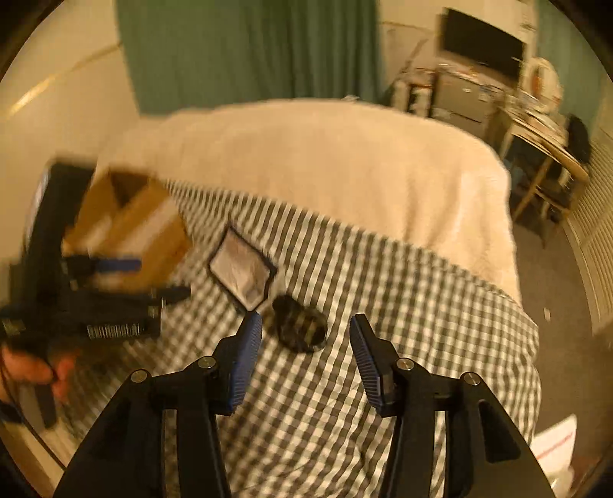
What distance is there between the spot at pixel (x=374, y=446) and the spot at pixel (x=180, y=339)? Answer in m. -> 0.258
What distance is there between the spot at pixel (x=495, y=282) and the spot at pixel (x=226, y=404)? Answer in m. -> 0.336
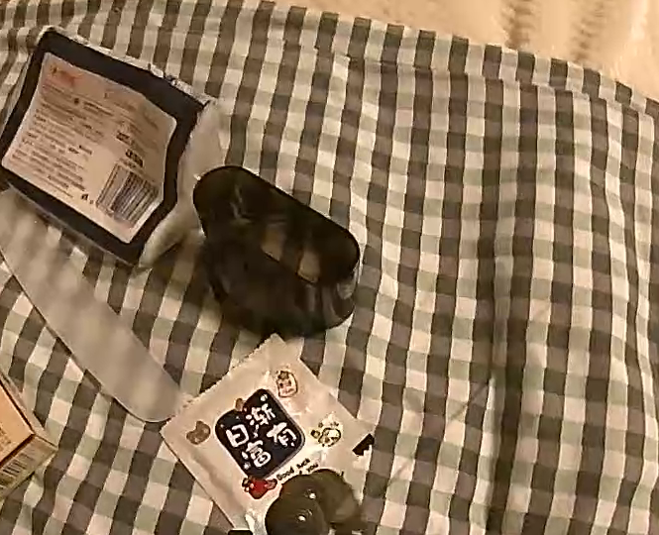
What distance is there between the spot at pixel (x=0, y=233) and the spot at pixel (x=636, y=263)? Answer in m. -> 0.285
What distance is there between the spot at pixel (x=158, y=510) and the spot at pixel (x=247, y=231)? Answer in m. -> 0.106
